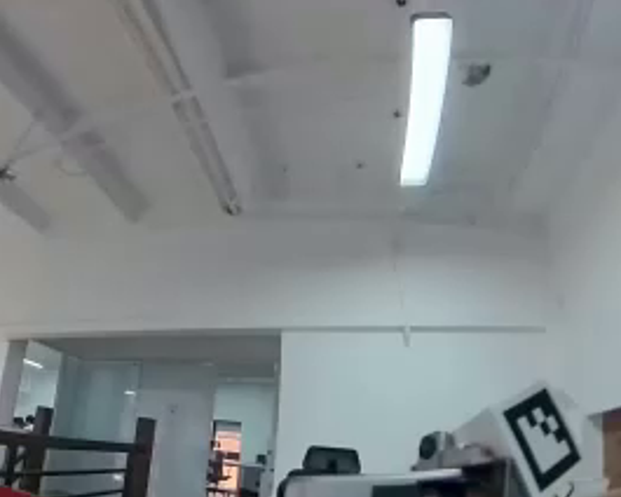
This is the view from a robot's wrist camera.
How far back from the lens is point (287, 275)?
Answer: 351.7cm
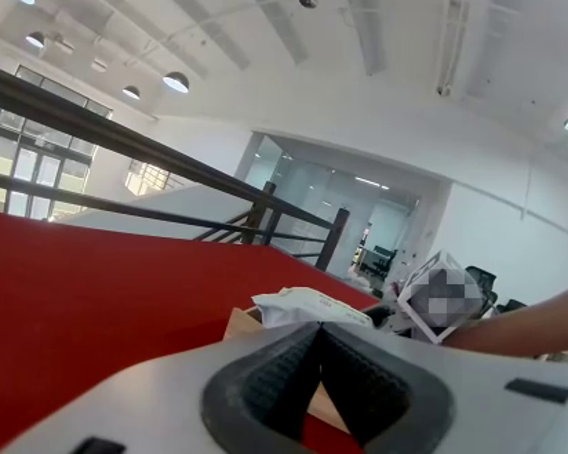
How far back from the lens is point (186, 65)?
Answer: 451.6cm
